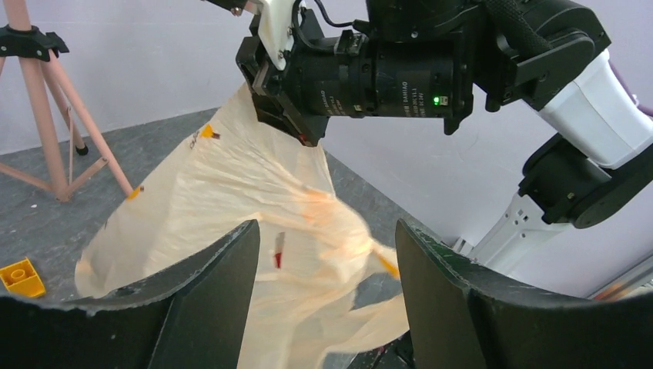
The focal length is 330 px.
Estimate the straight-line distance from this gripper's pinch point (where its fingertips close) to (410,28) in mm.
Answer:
115

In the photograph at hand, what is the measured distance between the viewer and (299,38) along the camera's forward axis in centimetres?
22.4

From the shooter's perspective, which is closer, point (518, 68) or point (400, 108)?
point (518, 68)

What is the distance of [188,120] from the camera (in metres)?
0.863

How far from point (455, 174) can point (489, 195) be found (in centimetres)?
9.2

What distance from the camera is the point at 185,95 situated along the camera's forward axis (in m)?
0.847

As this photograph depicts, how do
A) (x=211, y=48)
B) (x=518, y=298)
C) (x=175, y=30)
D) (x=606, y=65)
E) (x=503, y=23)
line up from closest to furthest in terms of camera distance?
(x=518, y=298)
(x=503, y=23)
(x=606, y=65)
(x=175, y=30)
(x=211, y=48)

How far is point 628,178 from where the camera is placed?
331 millimetres

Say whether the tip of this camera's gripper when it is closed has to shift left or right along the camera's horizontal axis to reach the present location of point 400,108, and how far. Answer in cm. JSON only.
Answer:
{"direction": "right", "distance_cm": 4.7}

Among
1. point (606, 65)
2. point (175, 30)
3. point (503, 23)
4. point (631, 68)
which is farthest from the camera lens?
point (175, 30)

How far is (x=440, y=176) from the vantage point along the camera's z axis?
2.744 ft

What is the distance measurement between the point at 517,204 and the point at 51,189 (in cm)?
71.0

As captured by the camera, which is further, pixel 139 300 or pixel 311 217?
pixel 311 217

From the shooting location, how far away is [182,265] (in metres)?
0.093

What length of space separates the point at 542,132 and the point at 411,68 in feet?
1.991

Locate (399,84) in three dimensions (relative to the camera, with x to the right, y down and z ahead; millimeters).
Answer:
(42, -63, 207)

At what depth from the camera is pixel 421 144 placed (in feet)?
2.749

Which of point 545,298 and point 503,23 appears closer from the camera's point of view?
point 545,298

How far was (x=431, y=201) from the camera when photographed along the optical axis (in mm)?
877

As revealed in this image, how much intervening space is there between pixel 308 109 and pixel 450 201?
68.6cm

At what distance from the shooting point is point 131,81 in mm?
715

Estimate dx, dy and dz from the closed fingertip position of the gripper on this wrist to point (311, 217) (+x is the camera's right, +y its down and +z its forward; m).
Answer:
(-0.015, 0.009, 0.134)

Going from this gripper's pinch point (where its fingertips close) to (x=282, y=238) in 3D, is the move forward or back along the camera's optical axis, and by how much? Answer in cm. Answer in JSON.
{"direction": "forward", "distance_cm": 12.8}

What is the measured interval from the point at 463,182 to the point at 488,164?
77 mm

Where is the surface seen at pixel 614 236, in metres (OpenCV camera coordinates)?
(0.569, 0.102, 0.667)

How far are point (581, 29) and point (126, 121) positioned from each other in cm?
84.3

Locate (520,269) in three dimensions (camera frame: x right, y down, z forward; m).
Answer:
(0.459, 0.203, 0.804)
